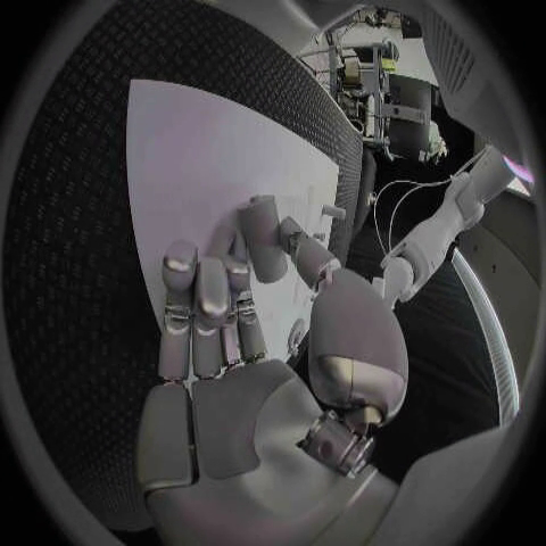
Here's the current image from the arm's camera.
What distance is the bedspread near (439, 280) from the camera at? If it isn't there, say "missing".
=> missing
